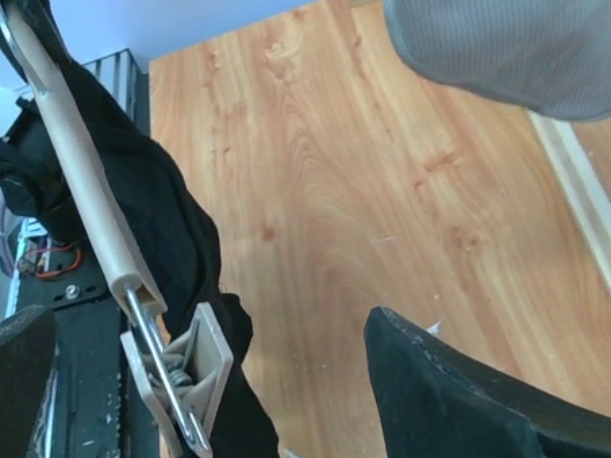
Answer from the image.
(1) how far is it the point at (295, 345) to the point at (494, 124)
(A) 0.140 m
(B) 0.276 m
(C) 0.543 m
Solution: (B)
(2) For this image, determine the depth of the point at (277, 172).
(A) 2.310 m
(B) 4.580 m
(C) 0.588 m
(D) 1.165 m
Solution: (C)
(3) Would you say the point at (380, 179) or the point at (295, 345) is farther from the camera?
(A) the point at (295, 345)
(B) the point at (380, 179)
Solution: (B)
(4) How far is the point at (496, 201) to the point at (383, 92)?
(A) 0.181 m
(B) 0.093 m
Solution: (A)
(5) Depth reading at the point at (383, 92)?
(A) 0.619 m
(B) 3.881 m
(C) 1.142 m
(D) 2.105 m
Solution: (A)
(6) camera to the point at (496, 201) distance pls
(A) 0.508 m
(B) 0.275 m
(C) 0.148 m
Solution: (A)
